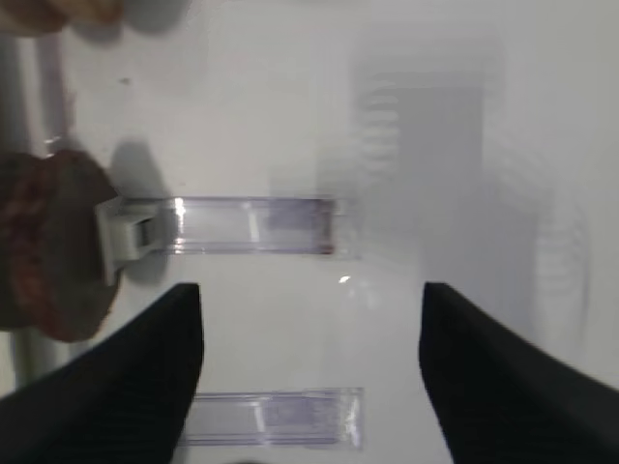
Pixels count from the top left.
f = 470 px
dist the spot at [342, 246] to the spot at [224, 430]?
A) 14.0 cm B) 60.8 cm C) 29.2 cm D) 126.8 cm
A
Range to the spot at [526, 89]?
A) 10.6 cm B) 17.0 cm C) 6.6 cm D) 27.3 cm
D
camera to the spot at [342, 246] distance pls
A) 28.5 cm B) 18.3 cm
A
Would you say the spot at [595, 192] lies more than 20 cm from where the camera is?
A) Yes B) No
A
